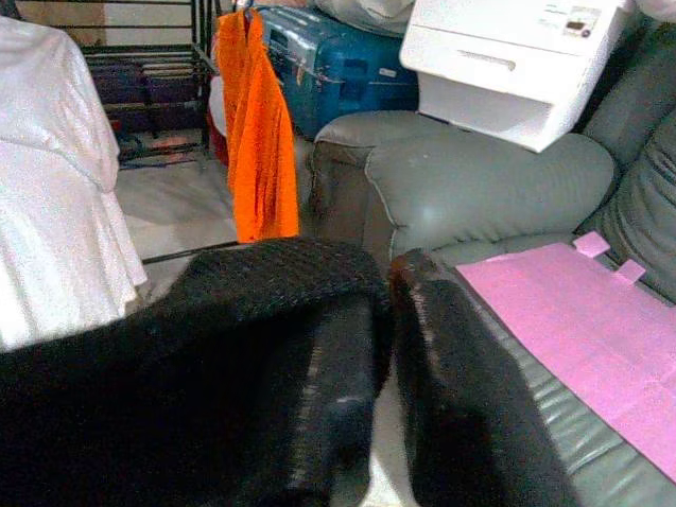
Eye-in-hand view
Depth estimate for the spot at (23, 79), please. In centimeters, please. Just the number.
62.4
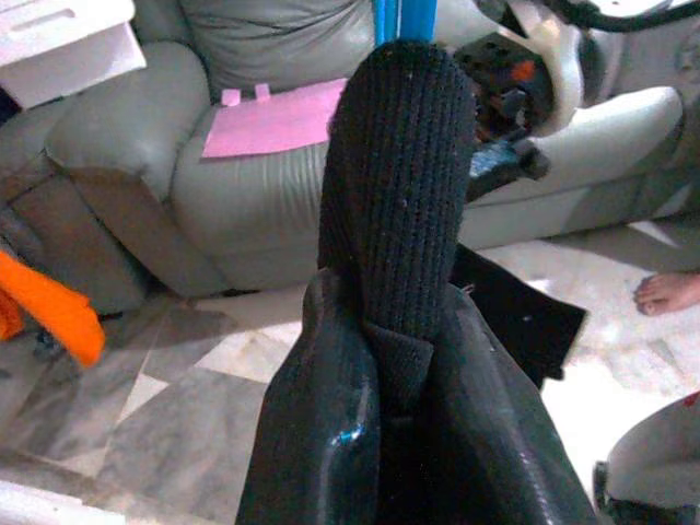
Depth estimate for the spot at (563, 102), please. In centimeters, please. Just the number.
20.3
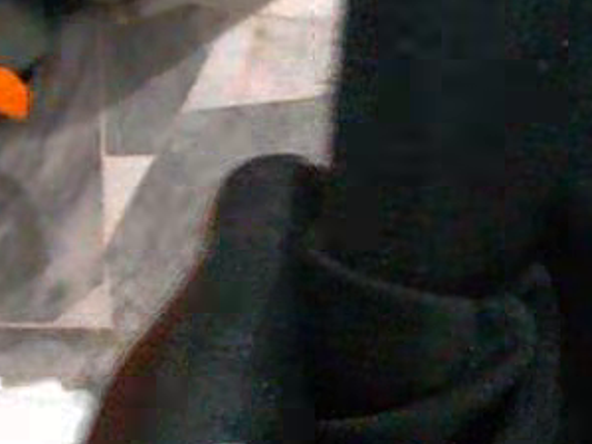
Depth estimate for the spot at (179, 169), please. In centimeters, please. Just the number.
103.7
